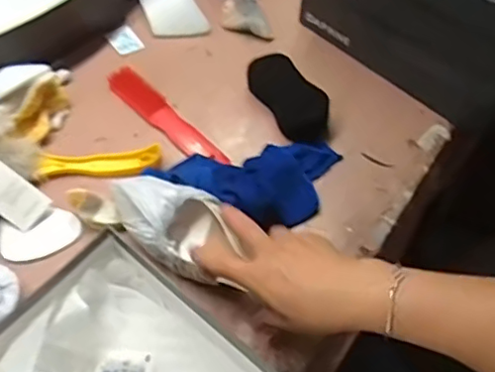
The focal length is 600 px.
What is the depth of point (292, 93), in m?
0.705
